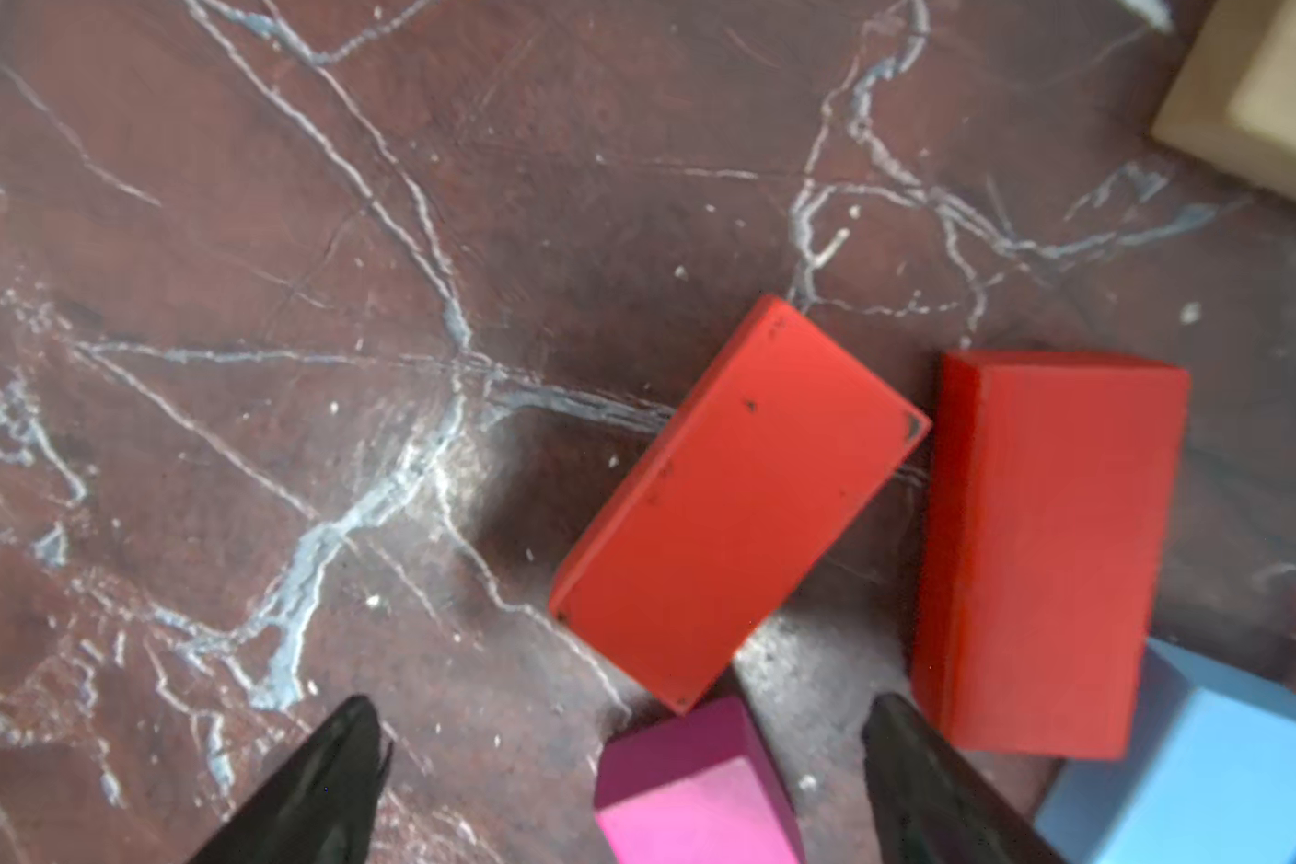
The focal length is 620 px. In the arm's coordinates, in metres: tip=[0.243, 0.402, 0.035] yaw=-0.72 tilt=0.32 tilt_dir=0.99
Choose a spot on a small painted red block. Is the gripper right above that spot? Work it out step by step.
Small painted red block: at (790, 433)
Spot straight below the gripper: (624, 701)
Error right in the image ≈ 0.024 m
Error up in the image ≈ 0.042 m
Image right, in the arm's axes = (cos(yaw), sin(yaw)) = (cos(-0.72), sin(-0.72)) = (0.752, -0.659)
Image up, in the arm's axes = (-sin(yaw), cos(yaw)) = (0.659, 0.752)
Move = error right * image right + error up * image up = 0.024 * (0.752, -0.659) + 0.042 * (0.659, 0.752) = (0.046, 0.016) m
Target = tip + move = (0.243, 0.402) + (0.046, 0.016) = (0.289, 0.418) m
Distance to move = sqrt(0.046^2 + 0.016^2) = 0.049 m
Lined up (within 0.02 m)? 0.049 >= 0.02, so no
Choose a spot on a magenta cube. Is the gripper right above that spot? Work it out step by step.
Magenta cube: at (698, 821)
Spot straight below the gripper: (624, 701)
Error right in the image ≈ 0.013 m
Error up in the image ≈ -0.024 m
Image right, in the arm's axes = (cos(yaw), sin(yaw)) = (cos(-0.72), sin(-0.72)) = (0.752, -0.659)
Image up, in the arm's axes = (-sin(yaw), cos(yaw)) = (0.659, 0.752)
Move = error right * image right + error up * image up = 0.013 * (0.752, -0.659) + (-0.024) * (0.659, 0.752) = (-0.006, -0.027) m
Target = tip + move = (0.243, 0.402) + (-0.006, -0.027) = (0.237, 0.375) m
Distance to move = sqrt((-0.006)^2 + (-0.027)^2) = 0.028 m
Lined up (within 0.02 m)? 0.028 >= 0.02, so no
